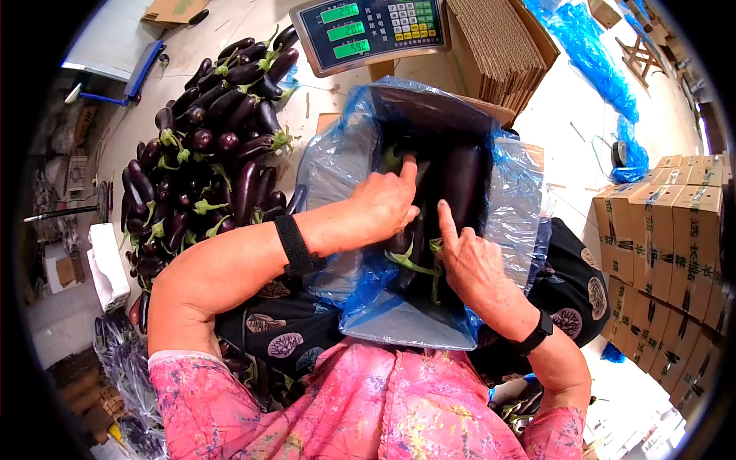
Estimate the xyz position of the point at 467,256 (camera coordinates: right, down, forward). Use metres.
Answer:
(0.108, 0.023, 0.272)

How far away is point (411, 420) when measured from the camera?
0.186m

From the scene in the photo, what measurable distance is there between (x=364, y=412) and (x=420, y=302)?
0.745 ft

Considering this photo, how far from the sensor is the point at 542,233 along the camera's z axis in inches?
11.65

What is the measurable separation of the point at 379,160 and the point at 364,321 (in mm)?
237

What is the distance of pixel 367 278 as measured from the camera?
1.254 feet

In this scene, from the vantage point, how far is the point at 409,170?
304mm

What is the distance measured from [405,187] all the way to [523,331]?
0.233 m

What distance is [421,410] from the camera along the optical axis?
0.197m

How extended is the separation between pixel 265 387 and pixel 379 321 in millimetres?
723

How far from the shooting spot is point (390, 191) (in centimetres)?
27.2

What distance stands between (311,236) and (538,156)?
333 mm

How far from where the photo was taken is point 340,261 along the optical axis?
0.340 m

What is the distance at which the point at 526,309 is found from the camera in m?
0.242

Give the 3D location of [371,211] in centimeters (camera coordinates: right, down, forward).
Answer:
(-0.7, -2.8, 24.7)

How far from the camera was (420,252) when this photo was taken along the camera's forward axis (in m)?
0.389

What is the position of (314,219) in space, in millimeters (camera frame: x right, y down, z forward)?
(-63, -17, 225)

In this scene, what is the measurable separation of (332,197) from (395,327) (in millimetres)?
201
